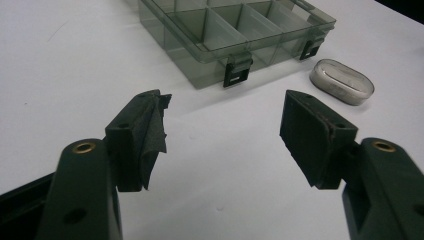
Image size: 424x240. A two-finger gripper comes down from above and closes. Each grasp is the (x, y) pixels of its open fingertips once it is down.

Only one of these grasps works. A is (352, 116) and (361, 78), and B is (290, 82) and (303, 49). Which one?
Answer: A

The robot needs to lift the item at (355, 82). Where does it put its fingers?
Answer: [[301, 67], [375, 103]]

